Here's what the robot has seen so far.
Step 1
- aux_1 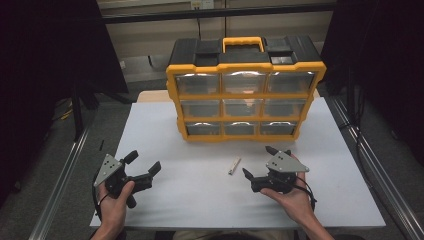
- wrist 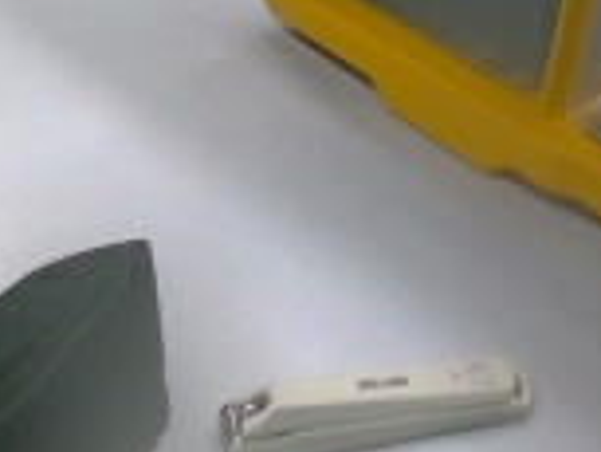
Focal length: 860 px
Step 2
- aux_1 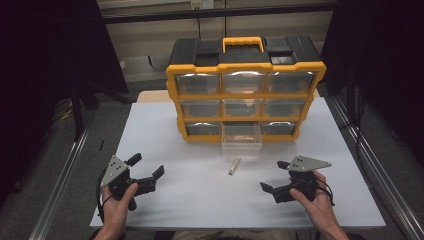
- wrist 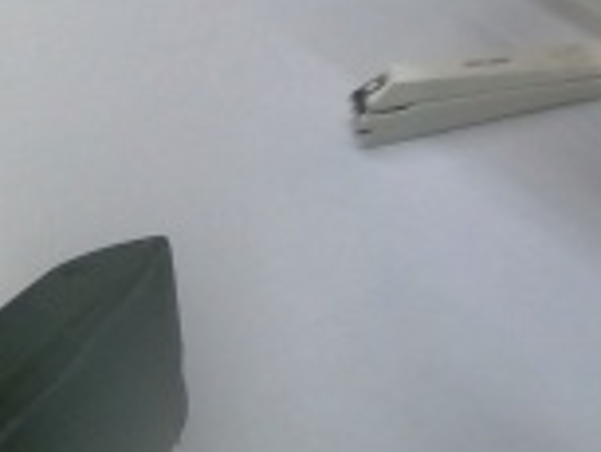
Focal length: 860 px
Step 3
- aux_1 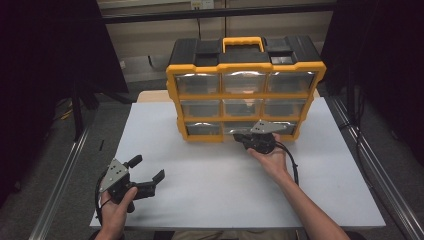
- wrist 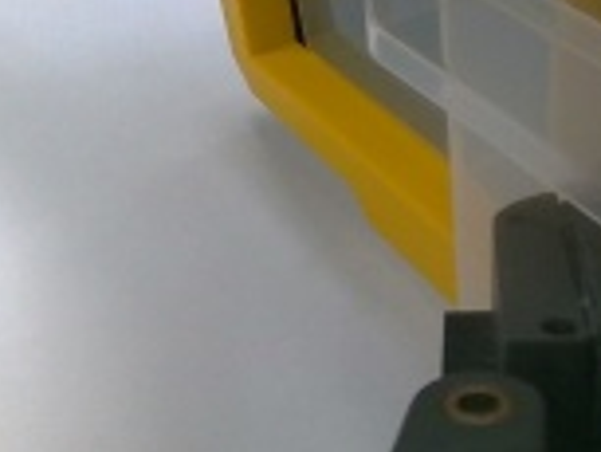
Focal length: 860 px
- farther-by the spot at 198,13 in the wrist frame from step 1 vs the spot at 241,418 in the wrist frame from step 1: 165 millimetres.
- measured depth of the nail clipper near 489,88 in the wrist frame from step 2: 205 millimetres.
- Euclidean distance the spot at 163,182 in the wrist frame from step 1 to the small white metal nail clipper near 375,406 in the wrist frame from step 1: 109 millimetres.
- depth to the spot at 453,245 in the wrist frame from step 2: 188 millimetres.
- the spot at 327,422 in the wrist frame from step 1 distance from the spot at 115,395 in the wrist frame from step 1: 103 millimetres.
